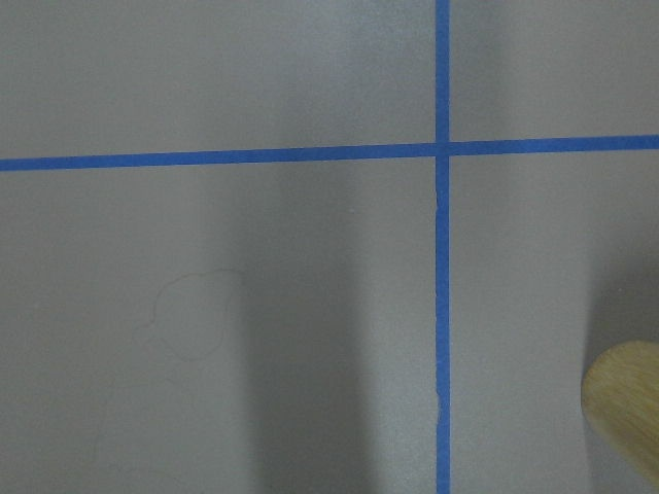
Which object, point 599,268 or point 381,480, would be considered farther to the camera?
point 381,480

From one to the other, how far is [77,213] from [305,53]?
0.738ft

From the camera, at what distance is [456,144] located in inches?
13.68

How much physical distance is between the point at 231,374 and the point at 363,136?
21.1cm

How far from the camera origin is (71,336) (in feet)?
1.29

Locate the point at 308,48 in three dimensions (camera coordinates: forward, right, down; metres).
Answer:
(0.361, -0.017, -0.149)

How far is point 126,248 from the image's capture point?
385 mm

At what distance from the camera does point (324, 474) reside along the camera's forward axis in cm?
36.7

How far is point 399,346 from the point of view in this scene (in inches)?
14.05

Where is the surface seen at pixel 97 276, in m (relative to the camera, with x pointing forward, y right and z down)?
(0.389, -0.191, 0.025)

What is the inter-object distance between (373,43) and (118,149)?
21.7 centimetres

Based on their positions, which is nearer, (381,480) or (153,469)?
(381,480)

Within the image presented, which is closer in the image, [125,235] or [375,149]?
[375,149]

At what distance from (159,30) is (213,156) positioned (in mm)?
111

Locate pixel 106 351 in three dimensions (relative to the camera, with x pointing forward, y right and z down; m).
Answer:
(0.390, -0.184, 0.087)

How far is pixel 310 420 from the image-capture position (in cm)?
36.8

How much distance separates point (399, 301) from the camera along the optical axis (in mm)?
356

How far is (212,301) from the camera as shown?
0.38 meters

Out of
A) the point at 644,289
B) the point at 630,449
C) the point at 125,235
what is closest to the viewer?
the point at 630,449

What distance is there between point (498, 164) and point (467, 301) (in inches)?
4.01

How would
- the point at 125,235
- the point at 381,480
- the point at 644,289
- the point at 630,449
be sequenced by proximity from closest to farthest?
the point at 630,449 → the point at 644,289 → the point at 381,480 → the point at 125,235

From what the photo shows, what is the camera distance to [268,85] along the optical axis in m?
0.37

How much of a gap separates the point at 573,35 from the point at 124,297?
392 millimetres
